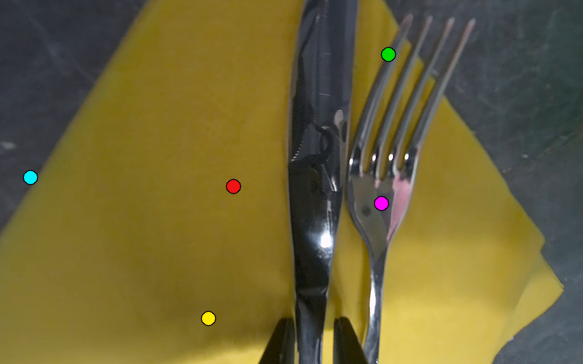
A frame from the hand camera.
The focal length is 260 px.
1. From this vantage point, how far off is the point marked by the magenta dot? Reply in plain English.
The point marked by the magenta dot appears at a camera distance of 3.1 in.
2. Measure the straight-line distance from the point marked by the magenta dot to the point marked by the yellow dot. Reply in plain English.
The estimated distance from the point marked by the yellow dot to the point marked by the magenta dot is 2.6 in.
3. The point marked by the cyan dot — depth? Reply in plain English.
The point marked by the cyan dot has a depth from the camera of 2.5 in.
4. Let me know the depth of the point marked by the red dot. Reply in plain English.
The point marked by the red dot is at a depth of 2.8 in.
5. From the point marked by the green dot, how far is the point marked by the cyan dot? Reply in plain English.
The distance from the point marked by the green dot to the point marked by the cyan dot is 3.5 in.
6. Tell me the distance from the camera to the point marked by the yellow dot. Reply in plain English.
The point marked by the yellow dot appears at a camera distance of 3.4 in.
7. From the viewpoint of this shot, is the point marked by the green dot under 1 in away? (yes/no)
no
